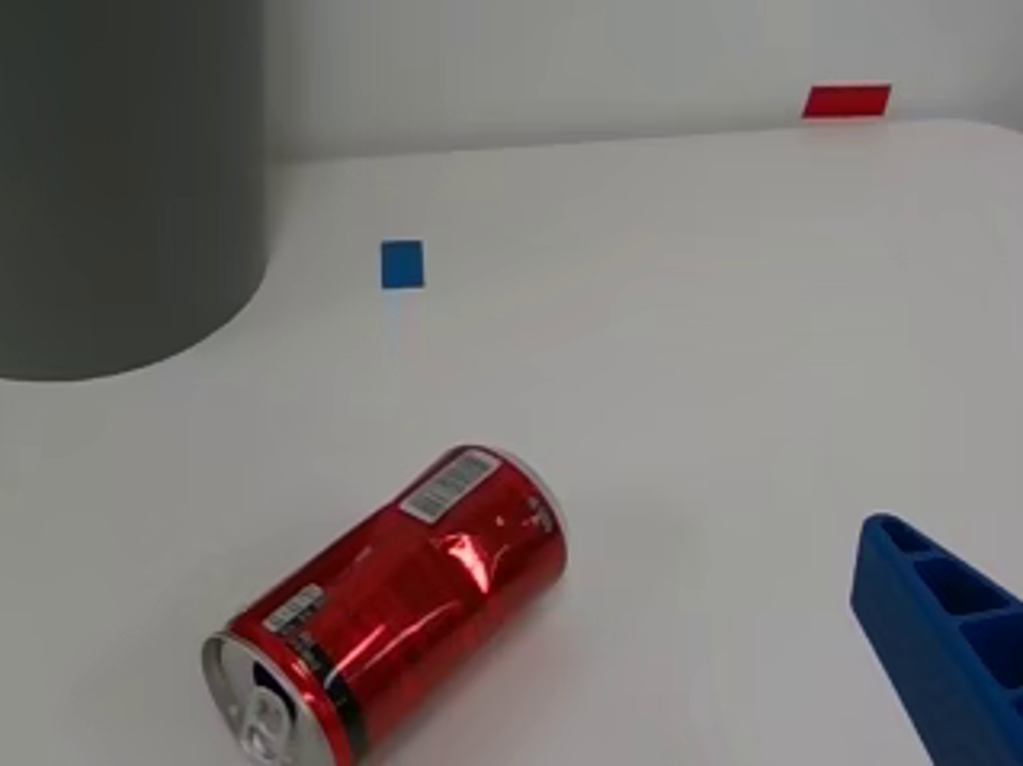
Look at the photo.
**If a curtain were drawn across the photo starting from the left edge, would the gray bin at x=33, y=14 be hidden before the centre is?**
yes

**If the gray bin at x=33, y=14 were knocked straight sideways toward the closer of the photo's left and right edges, which edge would it head for, left or right?**
left

